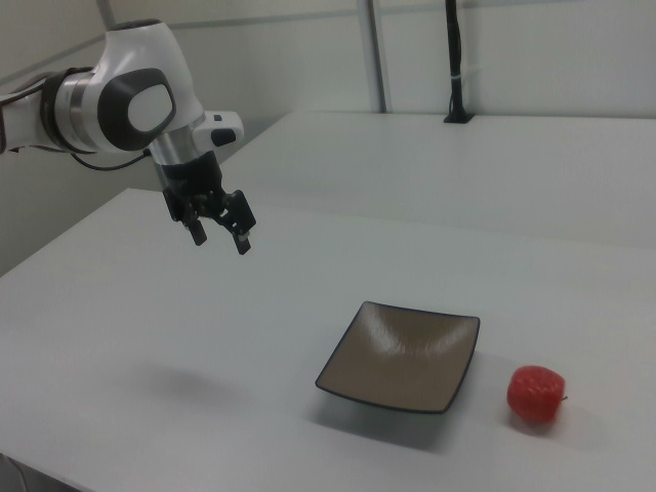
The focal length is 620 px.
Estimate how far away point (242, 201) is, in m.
0.887
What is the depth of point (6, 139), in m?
0.713
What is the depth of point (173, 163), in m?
0.855
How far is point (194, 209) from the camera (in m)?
0.930
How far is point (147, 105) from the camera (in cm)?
73.3
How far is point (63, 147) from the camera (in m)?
0.772
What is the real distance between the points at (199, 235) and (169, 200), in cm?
7.4
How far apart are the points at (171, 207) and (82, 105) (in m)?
0.267
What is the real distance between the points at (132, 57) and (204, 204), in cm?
23.4
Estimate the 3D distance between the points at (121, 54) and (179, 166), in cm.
17.4
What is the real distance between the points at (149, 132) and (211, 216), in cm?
19.5
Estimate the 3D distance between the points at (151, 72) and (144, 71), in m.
0.009
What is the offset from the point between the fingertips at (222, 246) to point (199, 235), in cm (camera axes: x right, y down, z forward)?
-4.0, -1.8, 1.4
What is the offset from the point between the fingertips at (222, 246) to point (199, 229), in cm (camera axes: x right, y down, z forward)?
-3.9, -2.7, 1.2
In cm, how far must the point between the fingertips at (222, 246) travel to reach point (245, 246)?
5.8
